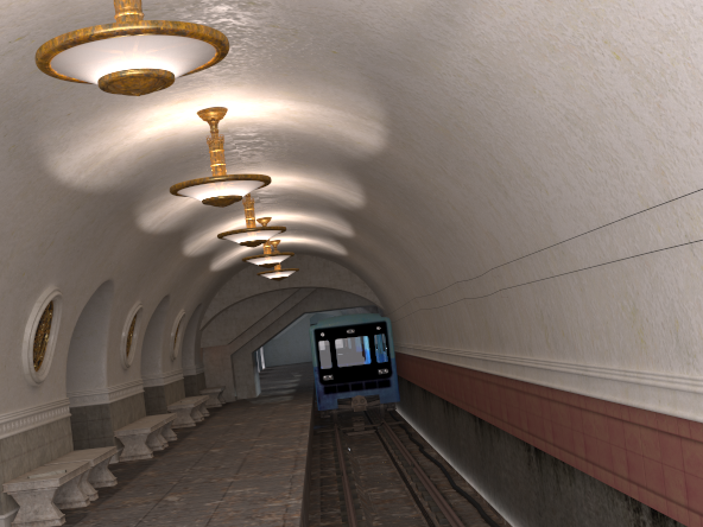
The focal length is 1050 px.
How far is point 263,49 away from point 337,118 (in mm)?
2134

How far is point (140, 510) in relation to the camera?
11266mm

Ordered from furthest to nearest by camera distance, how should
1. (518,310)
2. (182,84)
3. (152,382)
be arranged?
(152,382) > (518,310) > (182,84)

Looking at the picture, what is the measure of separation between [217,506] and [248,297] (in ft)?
61.7

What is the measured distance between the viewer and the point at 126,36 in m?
5.09

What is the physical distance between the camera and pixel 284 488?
11.8 metres

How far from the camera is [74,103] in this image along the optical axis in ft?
28.2

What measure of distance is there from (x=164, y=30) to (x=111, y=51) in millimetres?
306

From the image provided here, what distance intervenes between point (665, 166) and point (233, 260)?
829 inches

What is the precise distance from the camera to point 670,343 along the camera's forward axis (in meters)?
6.30

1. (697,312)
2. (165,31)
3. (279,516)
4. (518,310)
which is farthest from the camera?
(518,310)

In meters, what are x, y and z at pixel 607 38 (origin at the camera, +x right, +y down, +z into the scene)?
(1.18, -1.04, 5.03)

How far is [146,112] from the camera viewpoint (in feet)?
32.2

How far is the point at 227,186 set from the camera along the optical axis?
33.0 ft

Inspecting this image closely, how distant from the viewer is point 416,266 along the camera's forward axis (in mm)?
17187

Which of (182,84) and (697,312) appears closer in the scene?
(697,312)

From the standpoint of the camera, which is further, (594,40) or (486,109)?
(486,109)

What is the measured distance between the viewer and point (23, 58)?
7.17m

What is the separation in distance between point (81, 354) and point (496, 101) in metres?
11.3

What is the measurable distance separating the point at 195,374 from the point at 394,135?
1975 centimetres

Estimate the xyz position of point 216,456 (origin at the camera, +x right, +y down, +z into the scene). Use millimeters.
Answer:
(-2084, 2982, 16062)

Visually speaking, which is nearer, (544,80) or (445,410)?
(544,80)

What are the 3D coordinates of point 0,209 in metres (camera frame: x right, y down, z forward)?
(-3.18, -0.49, 9.42)
